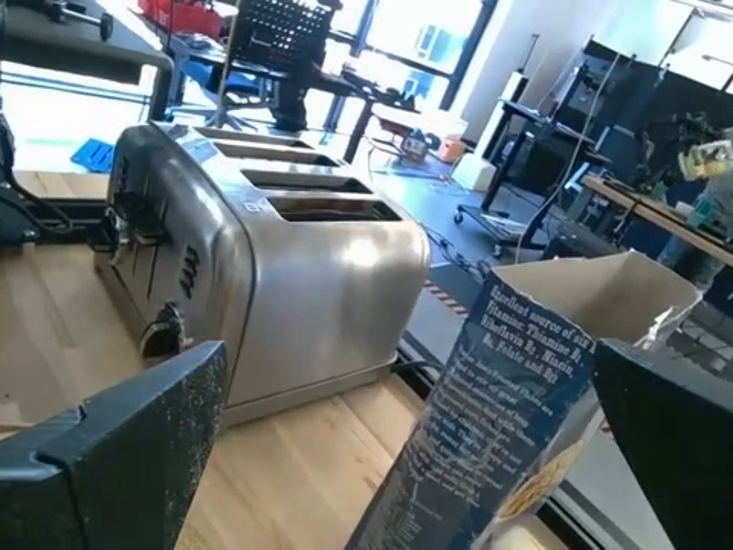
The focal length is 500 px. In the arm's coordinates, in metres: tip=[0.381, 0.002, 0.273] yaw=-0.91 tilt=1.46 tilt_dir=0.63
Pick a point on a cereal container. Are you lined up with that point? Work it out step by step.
Cereal container: at (504, 413)
Where the gripper would land, going straight down: below the picture
Gap right in the picture: about 0.086 m
Gap up in the picture: about 0.096 m
Picture right, in the arm's axes = (cos(yaw), sin(yaw)) = (cos(-0.91), sin(-0.91)) = (0.614, -0.790)
Picture up, in the arm's axes = (-sin(yaw), cos(yaw)) = (0.790, 0.614)
Move = gap right * picture right + gap up * picture up = 0.086 * (0.614, -0.790) + 0.096 * (0.790, 0.614) = (0.129, -0.009) m
Goal = tip + move = (0.381, 0.002) + (0.129, -0.009) = (0.510, -0.007) m
Length of the move = sqrt(0.129^2 + (-0.009)^2) = 0.129 m
Lined up (within 0.02 m)? 0.129 >= 0.02, so no
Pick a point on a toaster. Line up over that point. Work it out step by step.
Toaster: at (266, 291)
Where the gripper would land, going straight down: below the picture
Gap right in the picture: about -0.046 m
Gap up in the picture: about 0.237 m
Picture right, in the arm's axes = (cos(yaw), sin(yaw)) = (cos(-0.91), sin(-0.91)) = (0.614, -0.790)
Picture up, in the arm's axes = (-sin(yaw), cos(yaw)) = (0.790, 0.614)
Move = gap right * picture right + gap up * picture up = -0.046 * (0.614, -0.790) + 0.237 * (0.790, 0.614) = (0.159, 0.182) m
Goal = tip + move = (0.381, 0.002) + (0.159, 0.182) = (0.540, 0.184) m
Length of the move = sqrt(0.159^2 + 0.182^2) = 0.242 m
Lined up to begin with (within 0.02 m)? 0.242 >= 0.02, so no
